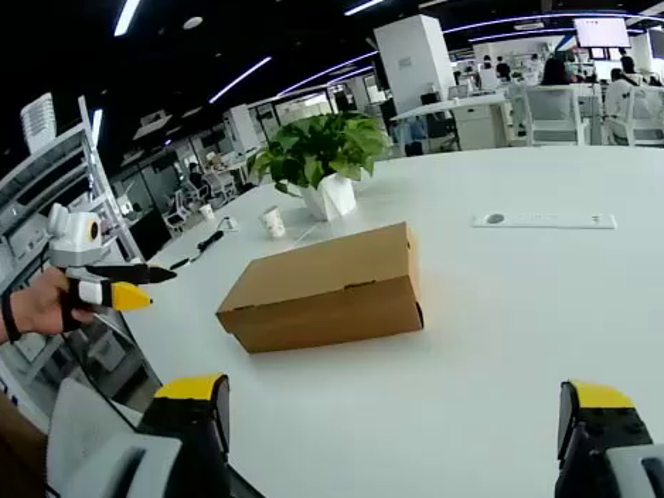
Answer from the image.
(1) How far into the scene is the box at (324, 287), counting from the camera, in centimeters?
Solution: 37.0 cm
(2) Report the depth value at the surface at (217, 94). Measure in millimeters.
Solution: 5310 mm
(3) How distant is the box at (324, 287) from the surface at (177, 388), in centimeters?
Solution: 28.3 cm
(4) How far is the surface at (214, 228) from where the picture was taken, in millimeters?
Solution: 1366 mm
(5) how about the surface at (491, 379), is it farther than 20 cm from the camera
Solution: Yes
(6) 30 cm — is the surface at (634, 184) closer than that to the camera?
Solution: No
